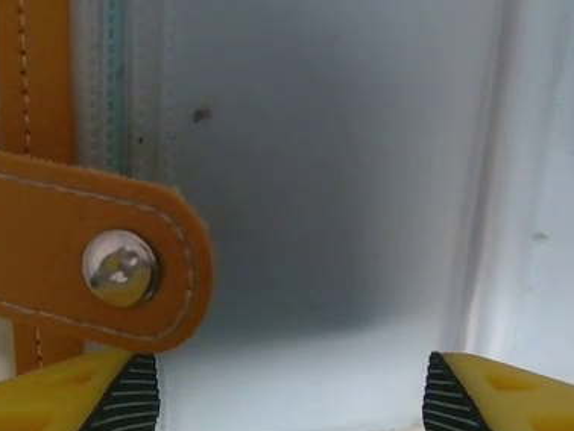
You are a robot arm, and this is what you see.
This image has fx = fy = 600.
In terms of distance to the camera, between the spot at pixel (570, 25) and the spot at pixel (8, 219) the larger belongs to the spot at pixel (570, 25).
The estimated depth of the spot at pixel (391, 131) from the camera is 98 millimeters.
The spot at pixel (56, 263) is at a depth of 74 millimeters.
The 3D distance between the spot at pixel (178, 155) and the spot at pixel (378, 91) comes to 33 millimeters.
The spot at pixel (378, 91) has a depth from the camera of 95 millimeters.
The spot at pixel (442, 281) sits 113 millimeters from the camera.
